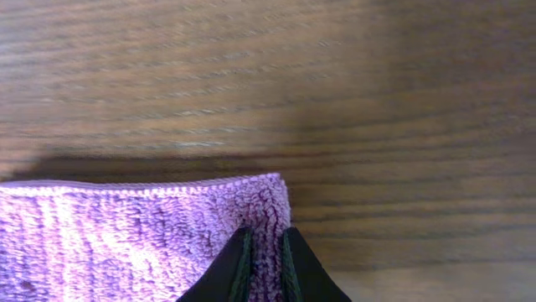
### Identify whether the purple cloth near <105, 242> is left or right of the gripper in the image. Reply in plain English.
It's left for the purple cloth near <105, 242>.

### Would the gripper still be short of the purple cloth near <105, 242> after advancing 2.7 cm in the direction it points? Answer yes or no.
no

